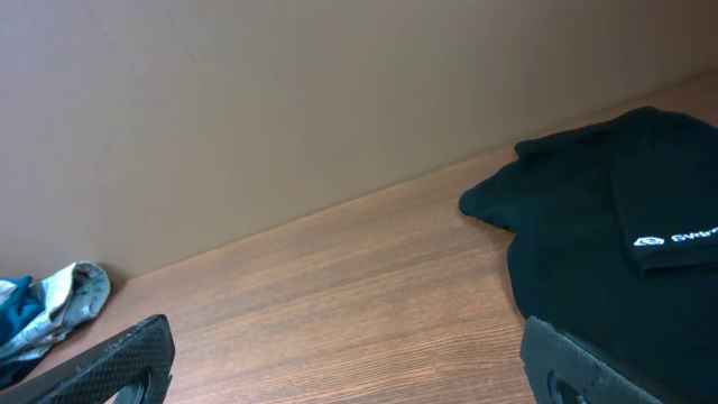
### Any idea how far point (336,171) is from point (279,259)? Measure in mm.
174

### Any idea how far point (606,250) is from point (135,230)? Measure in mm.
734

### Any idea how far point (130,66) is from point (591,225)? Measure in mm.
629

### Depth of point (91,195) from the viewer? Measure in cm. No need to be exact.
65

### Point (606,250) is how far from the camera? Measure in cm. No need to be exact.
32

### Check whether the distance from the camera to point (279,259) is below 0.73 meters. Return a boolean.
True

